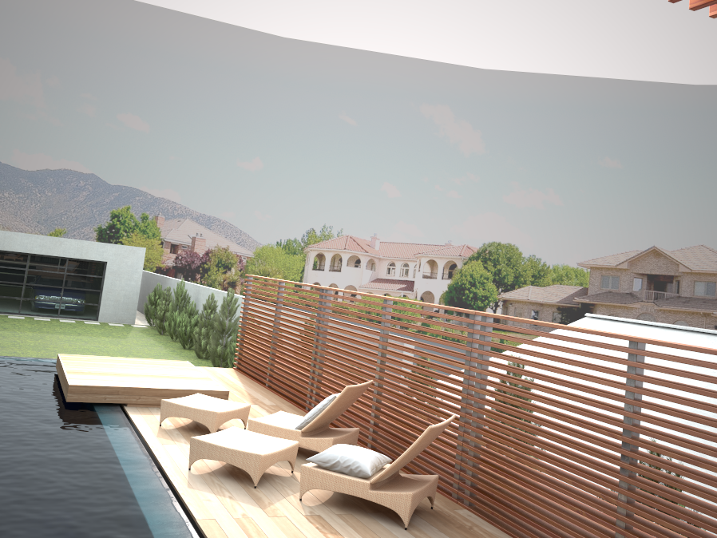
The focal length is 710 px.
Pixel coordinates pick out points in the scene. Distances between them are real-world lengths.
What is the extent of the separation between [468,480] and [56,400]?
207 inches

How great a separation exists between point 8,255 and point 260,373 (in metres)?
16.0

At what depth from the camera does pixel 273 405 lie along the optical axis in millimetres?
10222

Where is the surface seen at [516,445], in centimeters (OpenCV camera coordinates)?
(130, 144, 602)

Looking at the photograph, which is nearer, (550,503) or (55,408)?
(550,503)

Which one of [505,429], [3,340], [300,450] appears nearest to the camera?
[505,429]

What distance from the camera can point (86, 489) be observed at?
19.1 ft

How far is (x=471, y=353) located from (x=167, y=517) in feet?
9.83

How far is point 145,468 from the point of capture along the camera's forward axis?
6570mm

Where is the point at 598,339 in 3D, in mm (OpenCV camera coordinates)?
(5185, 1508, 15574)

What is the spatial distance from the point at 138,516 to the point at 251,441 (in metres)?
1.63

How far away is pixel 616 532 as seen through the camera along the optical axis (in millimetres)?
5011

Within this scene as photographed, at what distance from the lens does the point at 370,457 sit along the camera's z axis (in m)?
6.24

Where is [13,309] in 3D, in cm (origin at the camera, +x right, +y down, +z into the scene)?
(-1173, 136, 2405)

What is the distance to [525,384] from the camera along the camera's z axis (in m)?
5.96

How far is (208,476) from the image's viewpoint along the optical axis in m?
6.54

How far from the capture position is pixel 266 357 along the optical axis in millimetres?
11793

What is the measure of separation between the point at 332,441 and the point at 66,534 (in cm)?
296

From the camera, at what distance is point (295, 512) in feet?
19.4

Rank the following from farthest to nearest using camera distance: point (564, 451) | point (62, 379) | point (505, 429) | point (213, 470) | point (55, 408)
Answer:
point (62, 379) → point (55, 408) → point (213, 470) → point (505, 429) → point (564, 451)

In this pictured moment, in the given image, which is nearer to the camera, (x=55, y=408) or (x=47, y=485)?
(x=47, y=485)

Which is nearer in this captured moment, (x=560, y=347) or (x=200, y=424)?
(x=560, y=347)

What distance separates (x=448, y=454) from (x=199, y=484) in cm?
231
